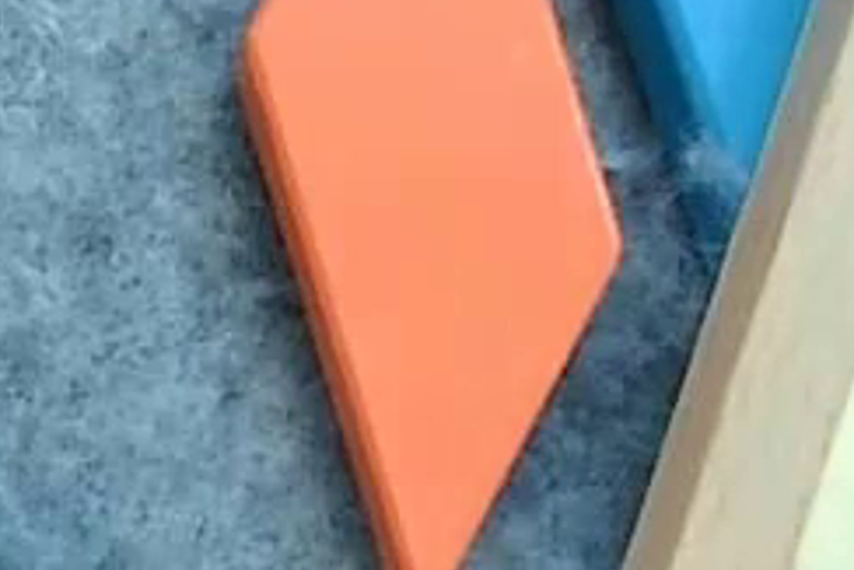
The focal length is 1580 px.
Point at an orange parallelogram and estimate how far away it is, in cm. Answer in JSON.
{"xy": [414, 103], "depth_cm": 12.6}
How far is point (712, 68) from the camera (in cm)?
13.0
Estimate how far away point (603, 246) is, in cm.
12.8
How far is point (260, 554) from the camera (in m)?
0.132
